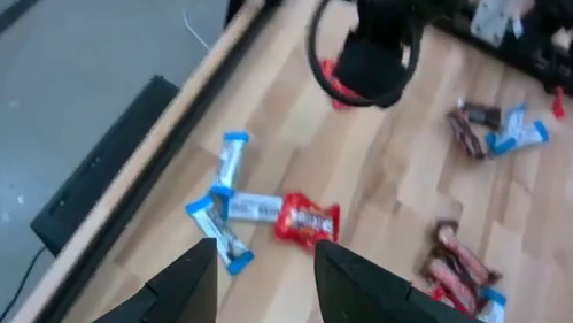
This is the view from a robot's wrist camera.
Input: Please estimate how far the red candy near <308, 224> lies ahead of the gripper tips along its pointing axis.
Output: Around 30.0 cm forward.
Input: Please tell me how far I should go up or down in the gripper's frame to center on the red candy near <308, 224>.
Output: Go 13.2 cm down.
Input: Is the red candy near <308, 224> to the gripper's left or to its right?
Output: Should be right.
